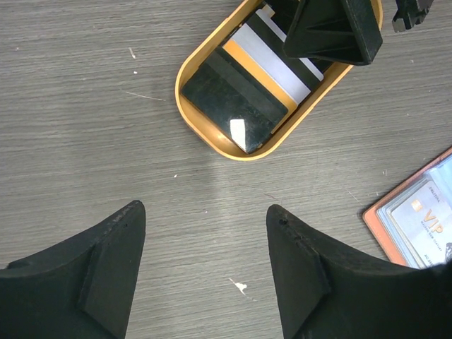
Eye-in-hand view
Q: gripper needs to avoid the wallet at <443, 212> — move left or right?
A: left
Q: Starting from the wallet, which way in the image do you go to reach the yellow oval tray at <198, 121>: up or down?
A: up
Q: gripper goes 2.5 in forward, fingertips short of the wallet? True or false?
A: True
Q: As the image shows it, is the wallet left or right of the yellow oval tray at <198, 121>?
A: right
